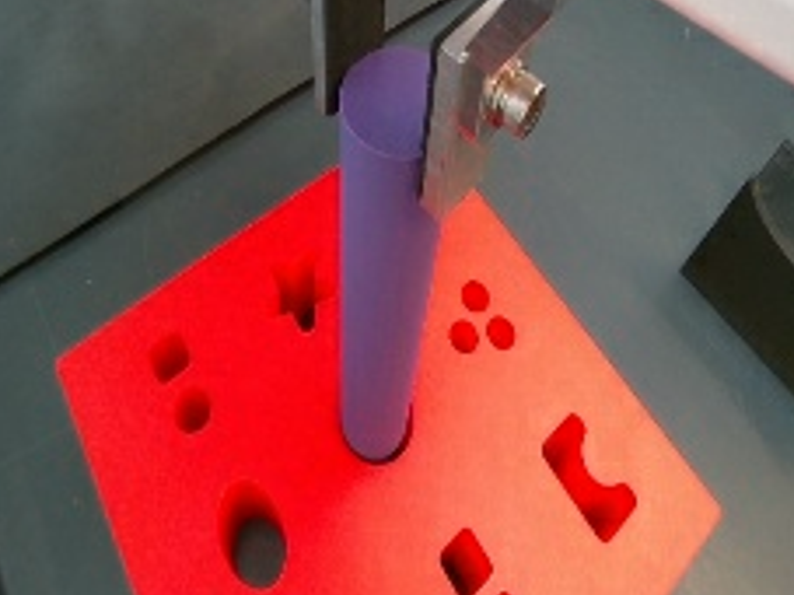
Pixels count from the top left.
For a two-finger grasp, how wide is the purple cylinder peg, in millimeters? Return JSON. Answer: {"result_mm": 27}
